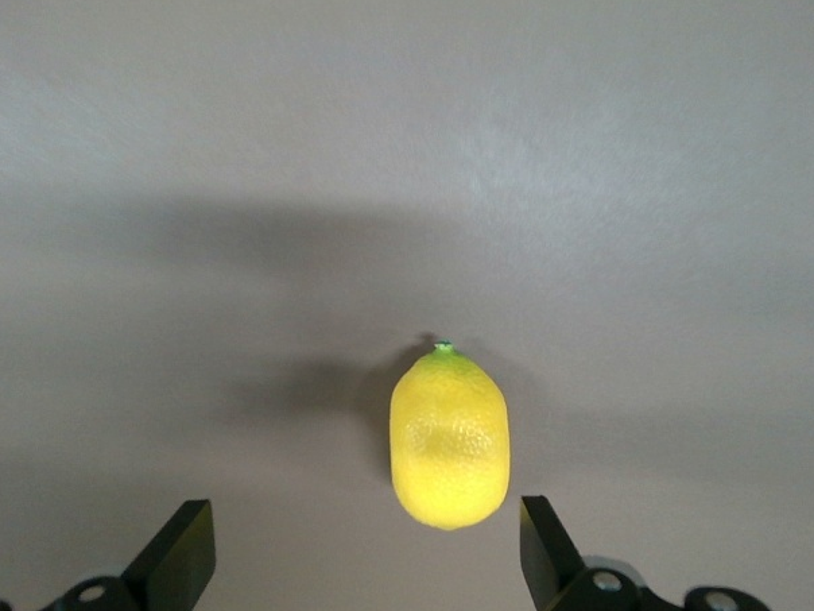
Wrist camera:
[request] Which way must you shift to be aligned with the lemon at (448, 409): left or right?
[reply] right
[request] Along the direction of approach, how far does the lemon at (448, 409) lie ahead of the tips in mm? No need to be exact. Leave out the unit.
[reply] 68
[request] In the wrist cam view, is the lemon at (448, 409) up or down from where the gripper points, and by how much in mm? No need to be exact.
[reply] 10 up
